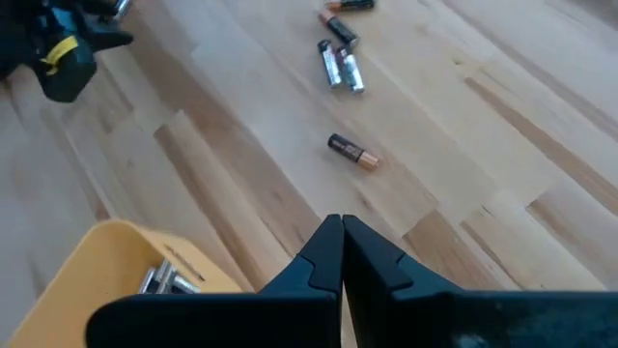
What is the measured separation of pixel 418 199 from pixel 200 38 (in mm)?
293

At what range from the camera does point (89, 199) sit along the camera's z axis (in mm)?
344

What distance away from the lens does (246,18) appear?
1.135ft

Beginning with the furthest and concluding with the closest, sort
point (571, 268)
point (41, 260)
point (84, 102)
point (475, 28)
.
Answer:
point (84, 102), point (41, 260), point (475, 28), point (571, 268)

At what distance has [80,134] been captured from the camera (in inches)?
14.35

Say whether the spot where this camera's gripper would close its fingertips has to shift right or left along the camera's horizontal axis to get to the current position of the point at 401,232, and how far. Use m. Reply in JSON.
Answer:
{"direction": "right", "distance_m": 0.064}

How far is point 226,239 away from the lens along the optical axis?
30.1cm

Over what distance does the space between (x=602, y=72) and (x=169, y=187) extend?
0.41 meters

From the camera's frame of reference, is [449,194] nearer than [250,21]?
Yes

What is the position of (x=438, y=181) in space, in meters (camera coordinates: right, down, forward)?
(0.108, 0.006, 0.270)

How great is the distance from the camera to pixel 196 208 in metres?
0.31

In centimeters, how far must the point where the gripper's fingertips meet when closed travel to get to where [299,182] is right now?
18.9

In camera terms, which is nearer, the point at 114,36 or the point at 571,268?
the point at 571,268

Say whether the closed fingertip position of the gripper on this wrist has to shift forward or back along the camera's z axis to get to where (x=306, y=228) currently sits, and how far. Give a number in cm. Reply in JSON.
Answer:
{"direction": "forward", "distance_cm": 17.7}

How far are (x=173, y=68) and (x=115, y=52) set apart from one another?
0.09 metres

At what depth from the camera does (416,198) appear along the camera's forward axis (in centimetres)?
27.1

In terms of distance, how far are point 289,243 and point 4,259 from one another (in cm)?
33.7

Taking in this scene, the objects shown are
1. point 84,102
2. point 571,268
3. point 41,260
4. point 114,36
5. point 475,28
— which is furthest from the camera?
point 84,102

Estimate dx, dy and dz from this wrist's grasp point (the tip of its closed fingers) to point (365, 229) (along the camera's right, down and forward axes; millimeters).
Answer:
(5, -2, -17)

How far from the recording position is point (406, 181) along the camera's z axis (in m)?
0.28

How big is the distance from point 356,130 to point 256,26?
164 mm

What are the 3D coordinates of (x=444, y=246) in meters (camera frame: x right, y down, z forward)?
(0.108, 0.060, 0.259)

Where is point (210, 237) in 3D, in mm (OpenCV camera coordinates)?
(-99, 61, 304)

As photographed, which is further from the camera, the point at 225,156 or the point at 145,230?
the point at 225,156

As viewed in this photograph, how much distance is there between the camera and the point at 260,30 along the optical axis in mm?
339

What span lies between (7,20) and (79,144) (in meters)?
0.15

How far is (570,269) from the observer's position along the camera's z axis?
237 millimetres
